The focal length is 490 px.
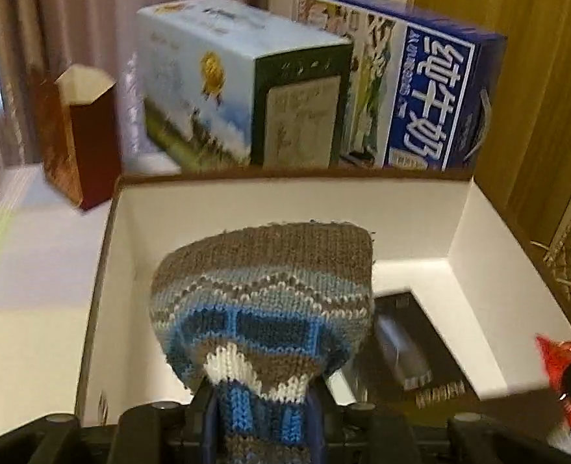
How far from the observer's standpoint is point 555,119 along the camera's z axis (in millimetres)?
797

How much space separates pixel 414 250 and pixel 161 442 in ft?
1.486

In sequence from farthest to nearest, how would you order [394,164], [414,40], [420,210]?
[394,164] → [414,40] → [420,210]

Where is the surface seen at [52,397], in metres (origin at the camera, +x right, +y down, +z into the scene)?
(-0.194, 0.136, 0.353)

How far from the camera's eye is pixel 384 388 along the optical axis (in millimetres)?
339

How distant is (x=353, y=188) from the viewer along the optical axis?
44.5cm

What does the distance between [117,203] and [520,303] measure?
35.5cm

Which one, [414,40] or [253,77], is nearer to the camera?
[253,77]

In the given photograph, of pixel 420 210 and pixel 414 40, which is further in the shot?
pixel 414 40

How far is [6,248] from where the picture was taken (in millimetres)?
486

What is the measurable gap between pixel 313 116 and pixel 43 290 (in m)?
0.332

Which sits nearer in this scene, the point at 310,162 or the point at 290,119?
the point at 290,119

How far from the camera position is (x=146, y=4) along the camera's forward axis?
121.2 cm

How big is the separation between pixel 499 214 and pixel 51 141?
19.17 inches

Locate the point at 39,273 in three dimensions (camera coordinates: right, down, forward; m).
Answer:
(-0.259, 0.041, 0.463)

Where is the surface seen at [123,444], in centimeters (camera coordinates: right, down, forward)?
(-2.9, 3.8, 7.8)

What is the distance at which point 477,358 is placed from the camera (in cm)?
42.0

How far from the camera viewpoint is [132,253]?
0.439 meters

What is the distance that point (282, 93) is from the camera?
45.7 cm

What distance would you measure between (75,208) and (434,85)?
0.451 m

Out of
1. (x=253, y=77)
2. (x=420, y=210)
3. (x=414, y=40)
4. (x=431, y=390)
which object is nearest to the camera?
(x=431, y=390)

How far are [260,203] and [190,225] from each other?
0.227ft

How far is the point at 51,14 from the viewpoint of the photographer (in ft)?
3.836
